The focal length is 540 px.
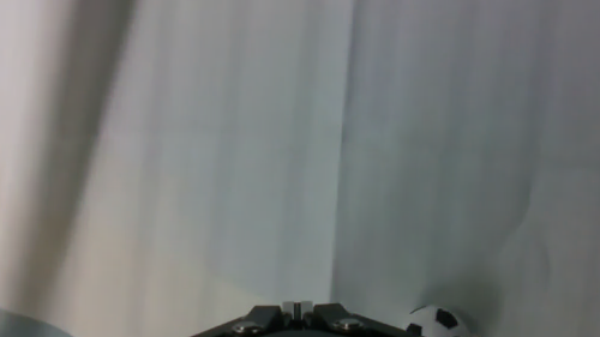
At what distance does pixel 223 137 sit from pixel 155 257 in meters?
0.075

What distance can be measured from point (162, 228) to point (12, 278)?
0.085m

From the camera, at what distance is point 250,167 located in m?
0.291

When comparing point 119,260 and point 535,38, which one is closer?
point 535,38

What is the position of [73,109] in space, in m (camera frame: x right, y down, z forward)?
(-0.120, -0.031, 0.291)

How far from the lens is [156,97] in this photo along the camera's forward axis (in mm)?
294

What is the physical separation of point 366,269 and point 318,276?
2.6 cm

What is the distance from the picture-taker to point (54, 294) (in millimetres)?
302

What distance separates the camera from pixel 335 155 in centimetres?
28.6

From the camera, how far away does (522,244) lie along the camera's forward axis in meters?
0.278

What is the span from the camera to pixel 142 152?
0.971 ft

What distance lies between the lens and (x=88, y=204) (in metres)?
0.299

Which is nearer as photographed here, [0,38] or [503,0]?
[503,0]

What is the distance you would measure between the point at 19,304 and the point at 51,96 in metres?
0.115

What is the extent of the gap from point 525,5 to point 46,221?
27.5 centimetres

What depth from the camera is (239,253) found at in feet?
0.960

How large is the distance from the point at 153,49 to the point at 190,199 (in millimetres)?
83

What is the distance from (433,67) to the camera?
0.918 feet

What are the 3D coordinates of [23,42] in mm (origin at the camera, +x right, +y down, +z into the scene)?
(-146, -67, 290)

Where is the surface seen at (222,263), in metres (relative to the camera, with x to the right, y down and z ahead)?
(-0.042, 0.051, 0.294)
